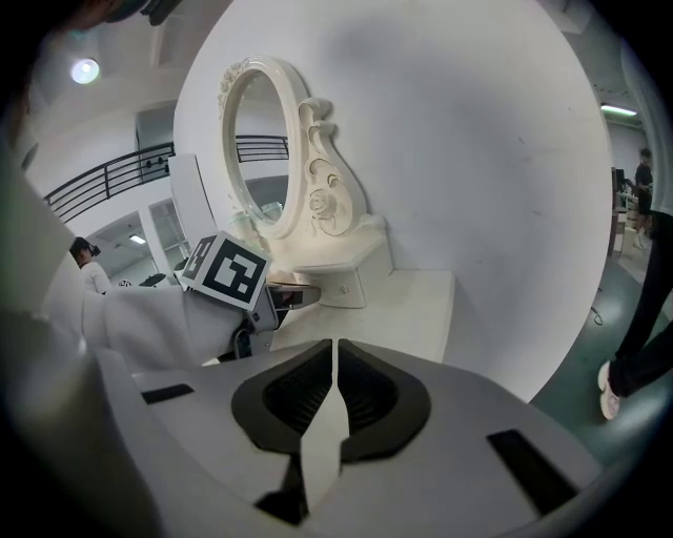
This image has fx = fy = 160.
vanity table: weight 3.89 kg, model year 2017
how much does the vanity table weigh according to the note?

3.89 kg

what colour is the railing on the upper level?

the railing is black.

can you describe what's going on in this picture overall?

it's a fisheye view from a gripper facing a vanity table with an ornate mirror, set against a plain backdrop. another robot gripper with a marker cube on it is near the small drawer on the table. a few people are around the edges of the large indoor space, which has a railing up above.

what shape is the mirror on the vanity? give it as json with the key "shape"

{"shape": "oval"}

If I'm looking through this camera, how far away is point (317, 402)? (Unit: cm) No need to be exact.

8

